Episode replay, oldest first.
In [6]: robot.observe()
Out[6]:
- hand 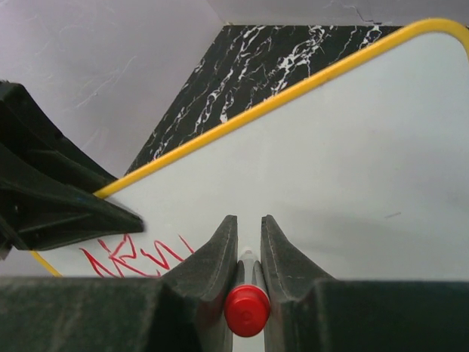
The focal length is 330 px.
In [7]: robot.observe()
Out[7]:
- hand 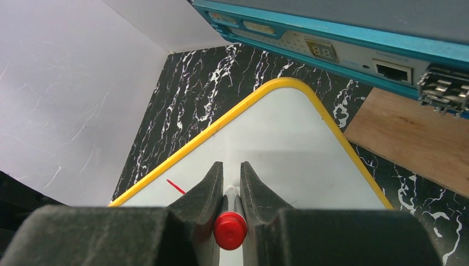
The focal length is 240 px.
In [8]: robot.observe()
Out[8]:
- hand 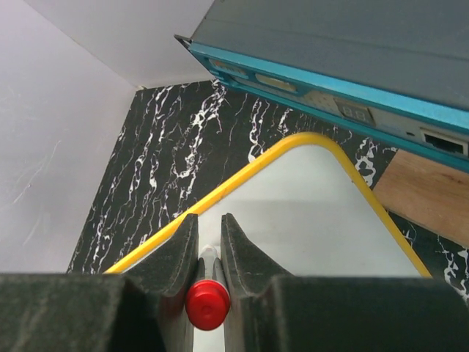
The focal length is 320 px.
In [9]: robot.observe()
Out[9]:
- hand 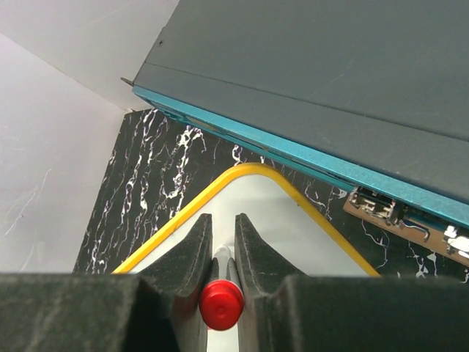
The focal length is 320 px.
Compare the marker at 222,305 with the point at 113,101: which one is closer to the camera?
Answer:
marker at 222,305
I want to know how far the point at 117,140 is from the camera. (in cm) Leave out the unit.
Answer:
78.5
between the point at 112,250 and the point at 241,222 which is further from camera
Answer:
point at 112,250
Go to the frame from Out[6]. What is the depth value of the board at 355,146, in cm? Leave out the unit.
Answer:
19.2
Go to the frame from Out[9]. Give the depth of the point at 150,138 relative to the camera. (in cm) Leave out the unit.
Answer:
70.5
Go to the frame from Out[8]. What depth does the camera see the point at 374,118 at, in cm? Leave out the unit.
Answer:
13.8
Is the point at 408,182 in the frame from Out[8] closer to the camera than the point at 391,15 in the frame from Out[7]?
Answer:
no
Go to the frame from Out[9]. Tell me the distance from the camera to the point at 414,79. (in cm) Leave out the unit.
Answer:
9.7
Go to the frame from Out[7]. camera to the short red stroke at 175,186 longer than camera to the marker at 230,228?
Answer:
yes
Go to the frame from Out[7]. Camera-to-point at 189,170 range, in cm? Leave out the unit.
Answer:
20.2
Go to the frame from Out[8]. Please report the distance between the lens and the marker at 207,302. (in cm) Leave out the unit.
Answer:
8.2
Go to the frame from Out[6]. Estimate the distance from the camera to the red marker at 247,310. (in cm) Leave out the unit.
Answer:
8.2
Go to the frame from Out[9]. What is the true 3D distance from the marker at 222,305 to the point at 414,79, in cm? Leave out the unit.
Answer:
8.7
